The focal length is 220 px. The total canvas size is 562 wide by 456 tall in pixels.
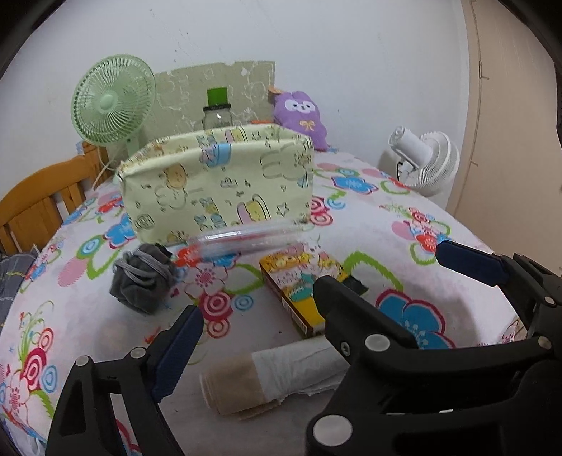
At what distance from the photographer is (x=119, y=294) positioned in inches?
5.29

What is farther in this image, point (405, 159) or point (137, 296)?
point (405, 159)

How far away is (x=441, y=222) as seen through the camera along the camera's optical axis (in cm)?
26.7

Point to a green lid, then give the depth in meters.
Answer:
(218, 97), 0.462 meters

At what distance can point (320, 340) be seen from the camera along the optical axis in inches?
4.63

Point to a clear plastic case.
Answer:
[244, 237]

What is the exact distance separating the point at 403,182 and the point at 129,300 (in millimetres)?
863

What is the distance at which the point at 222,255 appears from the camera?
0.683 ft

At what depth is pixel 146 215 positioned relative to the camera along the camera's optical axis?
0.188 metres

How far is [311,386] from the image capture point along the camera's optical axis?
0.330ft

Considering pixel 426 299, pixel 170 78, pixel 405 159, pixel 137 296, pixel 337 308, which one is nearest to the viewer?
pixel 337 308

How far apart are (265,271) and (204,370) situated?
0.084 meters

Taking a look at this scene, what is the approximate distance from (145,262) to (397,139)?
2.612 ft

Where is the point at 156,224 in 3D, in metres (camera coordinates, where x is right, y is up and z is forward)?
(-0.125, 0.006, 0.197)

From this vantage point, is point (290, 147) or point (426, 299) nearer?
point (426, 299)

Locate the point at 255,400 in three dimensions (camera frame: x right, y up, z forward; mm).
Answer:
(-14, -92, 91)

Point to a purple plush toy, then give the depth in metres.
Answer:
(301,115), 0.556 metres

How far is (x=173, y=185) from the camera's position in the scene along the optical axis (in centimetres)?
18.5

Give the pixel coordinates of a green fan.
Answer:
[113, 101]

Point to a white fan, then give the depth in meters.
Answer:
(426,158), 0.650 meters

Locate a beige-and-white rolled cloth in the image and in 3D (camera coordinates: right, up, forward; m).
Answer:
(265, 377), at (-0.009, -0.081, 0.101)

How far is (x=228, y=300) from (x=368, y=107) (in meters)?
0.843

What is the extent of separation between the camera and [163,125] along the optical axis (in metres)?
0.558
